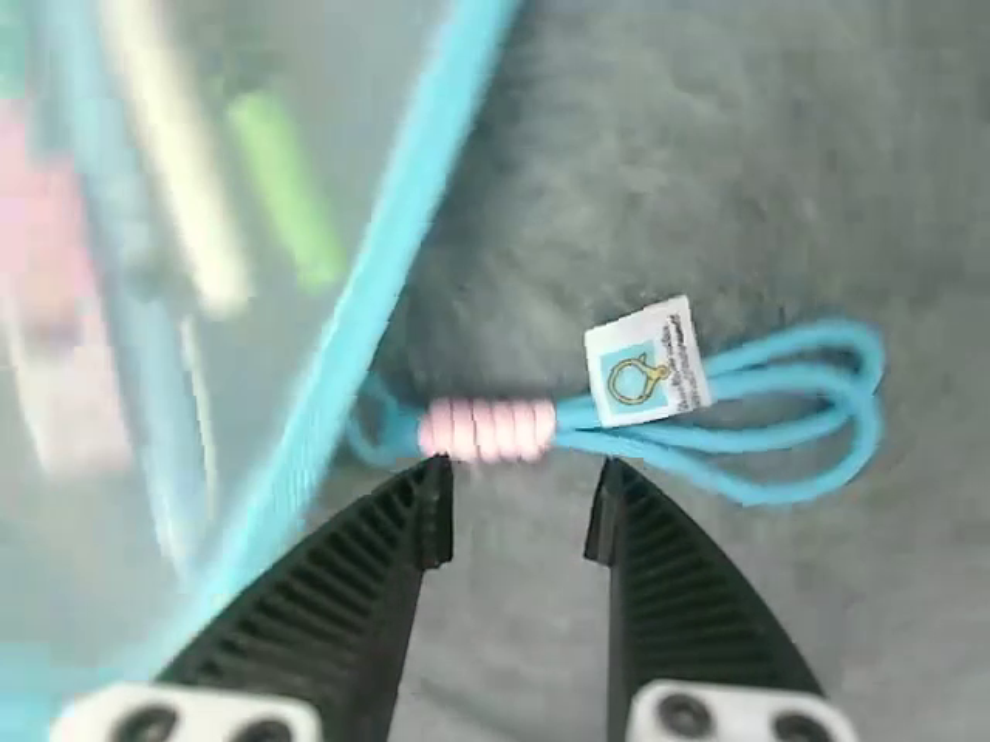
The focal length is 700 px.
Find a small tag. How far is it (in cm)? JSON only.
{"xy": [644, 359], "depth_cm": 18.8}
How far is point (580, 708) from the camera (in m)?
0.221
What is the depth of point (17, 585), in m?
0.213
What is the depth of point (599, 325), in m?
0.187
